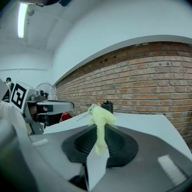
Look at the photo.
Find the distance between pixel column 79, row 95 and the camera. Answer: 106.7 centimetres
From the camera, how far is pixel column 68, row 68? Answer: 100.6 centimetres
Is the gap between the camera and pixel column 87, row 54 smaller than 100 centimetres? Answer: yep
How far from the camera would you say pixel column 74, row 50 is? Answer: 85.4 centimetres
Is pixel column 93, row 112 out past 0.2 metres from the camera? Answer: nope
